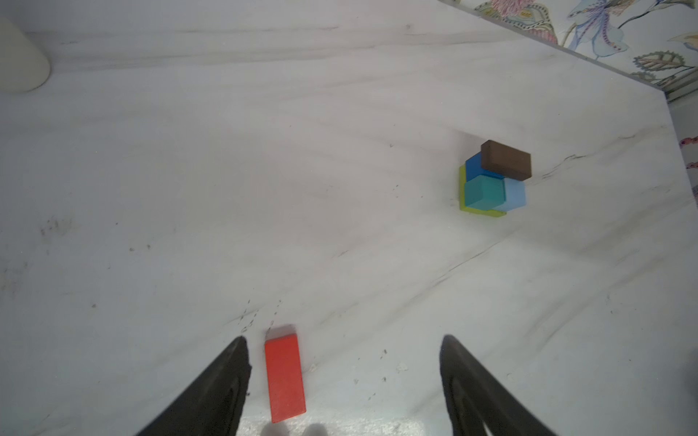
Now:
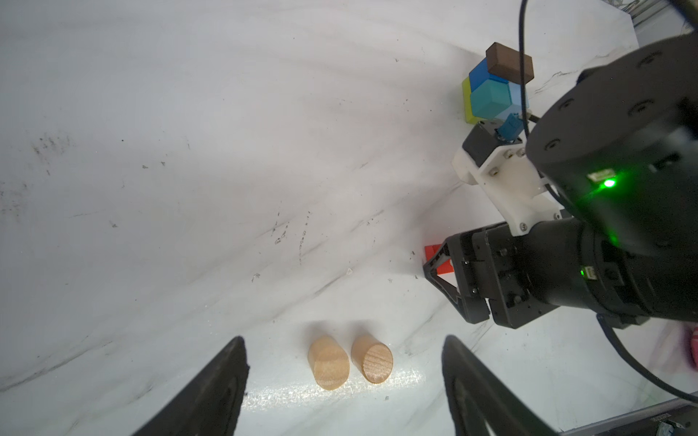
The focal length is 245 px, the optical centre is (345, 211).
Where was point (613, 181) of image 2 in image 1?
moved
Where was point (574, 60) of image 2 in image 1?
[591, 142]
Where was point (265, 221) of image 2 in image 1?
[236, 308]
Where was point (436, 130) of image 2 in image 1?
[426, 218]
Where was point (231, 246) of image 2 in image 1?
[198, 332]
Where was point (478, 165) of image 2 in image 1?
moved
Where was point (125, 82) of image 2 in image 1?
[130, 169]
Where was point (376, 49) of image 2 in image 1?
[372, 135]
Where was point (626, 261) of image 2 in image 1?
moved
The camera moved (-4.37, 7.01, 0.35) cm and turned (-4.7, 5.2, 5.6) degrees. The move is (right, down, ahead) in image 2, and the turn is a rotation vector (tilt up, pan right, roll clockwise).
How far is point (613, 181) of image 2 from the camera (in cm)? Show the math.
Same point in image 1: it moved, so can't triangulate
Depth ≈ 9.2 cm
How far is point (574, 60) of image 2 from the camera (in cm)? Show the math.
Same point in image 1: (591, 142)
Lens distortion: small, but non-square pixels can throw off triangulation
Depth ≈ 44.7 cm
